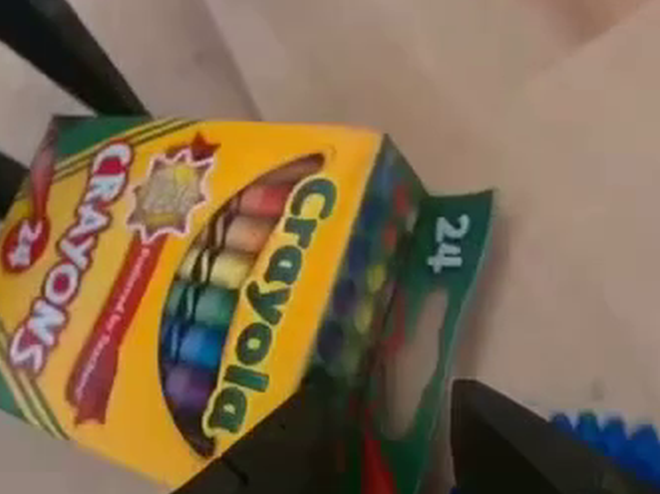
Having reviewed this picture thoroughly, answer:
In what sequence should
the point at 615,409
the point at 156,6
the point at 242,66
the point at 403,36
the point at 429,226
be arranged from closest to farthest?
the point at 615,409 < the point at 429,226 < the point at 403,36 < the point at 242,66 < the point at 156,6

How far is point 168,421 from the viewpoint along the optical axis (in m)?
0.113

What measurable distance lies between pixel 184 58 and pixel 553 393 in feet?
0.475

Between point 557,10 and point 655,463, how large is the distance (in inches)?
3.82

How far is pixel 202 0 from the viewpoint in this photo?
0.205 metres

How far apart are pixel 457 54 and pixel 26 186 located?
0.352ft

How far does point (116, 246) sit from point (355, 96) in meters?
0.067

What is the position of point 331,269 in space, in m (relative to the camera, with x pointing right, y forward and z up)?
(0.000, 0.111, -0.004)

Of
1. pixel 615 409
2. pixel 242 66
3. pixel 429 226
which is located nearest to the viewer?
pixel 615 409

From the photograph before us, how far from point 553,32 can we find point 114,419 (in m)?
0.120

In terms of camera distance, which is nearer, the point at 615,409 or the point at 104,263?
the point at 615,409

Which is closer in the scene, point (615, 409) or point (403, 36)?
point (615, 409)

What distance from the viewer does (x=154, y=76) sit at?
201mm

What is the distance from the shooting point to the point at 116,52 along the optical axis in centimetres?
21.6

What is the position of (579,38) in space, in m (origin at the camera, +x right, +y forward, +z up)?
(0.053, 0.138, 0.044)

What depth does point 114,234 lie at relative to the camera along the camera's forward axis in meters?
0.137

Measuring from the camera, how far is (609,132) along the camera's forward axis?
0.415 feet

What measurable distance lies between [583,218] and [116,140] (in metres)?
0.102

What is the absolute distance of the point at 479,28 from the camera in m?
0.151

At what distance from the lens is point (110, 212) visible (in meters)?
0.141

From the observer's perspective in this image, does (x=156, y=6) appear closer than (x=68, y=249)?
No

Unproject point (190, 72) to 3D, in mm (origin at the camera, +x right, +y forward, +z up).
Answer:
(-41, 194, 51)

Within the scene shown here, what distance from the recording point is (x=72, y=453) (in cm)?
15.6
